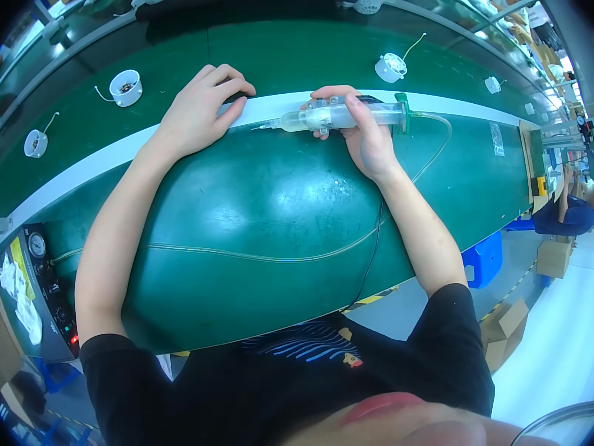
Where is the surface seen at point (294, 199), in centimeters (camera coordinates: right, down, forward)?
(-0.4, -3.2, 31.1)

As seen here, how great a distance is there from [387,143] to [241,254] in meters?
0.237

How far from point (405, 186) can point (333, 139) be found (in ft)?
0.401

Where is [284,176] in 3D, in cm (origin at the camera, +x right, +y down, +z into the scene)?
(-1.7, -6.3, 30.6)

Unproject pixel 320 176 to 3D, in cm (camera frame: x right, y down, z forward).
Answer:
(3.3, -6.5, 31.7)

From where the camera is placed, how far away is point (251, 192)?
0.297 m

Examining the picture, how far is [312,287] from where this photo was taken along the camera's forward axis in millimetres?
331

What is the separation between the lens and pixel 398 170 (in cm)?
27.7

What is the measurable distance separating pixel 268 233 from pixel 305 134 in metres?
0.147

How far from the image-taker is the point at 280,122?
26.1 cm

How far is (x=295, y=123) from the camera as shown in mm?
256

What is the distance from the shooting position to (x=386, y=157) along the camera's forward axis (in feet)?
0.840

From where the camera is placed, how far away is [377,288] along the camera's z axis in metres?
0.353

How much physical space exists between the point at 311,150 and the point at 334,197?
0.075m

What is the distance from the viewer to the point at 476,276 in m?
0.896

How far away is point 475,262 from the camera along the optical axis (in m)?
0.886

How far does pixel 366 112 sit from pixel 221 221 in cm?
22.2
